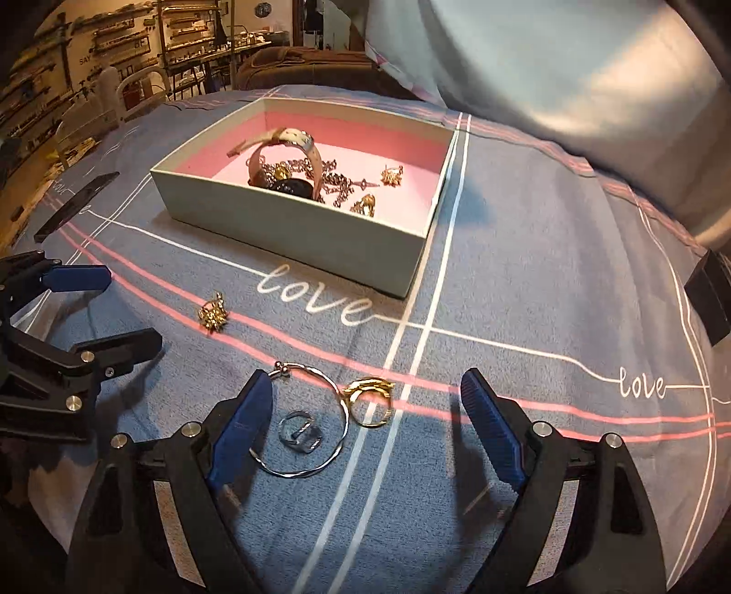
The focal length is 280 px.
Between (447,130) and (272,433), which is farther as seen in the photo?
(447,130)

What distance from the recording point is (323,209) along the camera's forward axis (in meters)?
0.128

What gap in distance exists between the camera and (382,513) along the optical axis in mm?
94

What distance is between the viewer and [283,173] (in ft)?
0.706

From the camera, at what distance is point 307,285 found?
6.32 inches

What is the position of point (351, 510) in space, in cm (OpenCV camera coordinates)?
(-0.6, 9.2, 9.4)

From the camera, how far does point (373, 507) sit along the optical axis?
3.79 inches

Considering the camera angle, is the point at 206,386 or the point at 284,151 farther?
the point at 284,151

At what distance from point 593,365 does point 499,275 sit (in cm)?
9.4

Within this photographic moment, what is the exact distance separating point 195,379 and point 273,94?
0.443 metres

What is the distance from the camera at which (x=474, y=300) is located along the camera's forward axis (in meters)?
0.163

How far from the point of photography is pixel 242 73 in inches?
34.25

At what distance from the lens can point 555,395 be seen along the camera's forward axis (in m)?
0.126

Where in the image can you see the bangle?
(347, 420)

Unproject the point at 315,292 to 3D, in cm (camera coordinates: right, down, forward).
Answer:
(-2.8, -0.2, 15.9)

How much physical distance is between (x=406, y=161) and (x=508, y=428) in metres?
0.238

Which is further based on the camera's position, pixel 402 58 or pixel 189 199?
pixel 402 58

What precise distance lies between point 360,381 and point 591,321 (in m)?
0.170
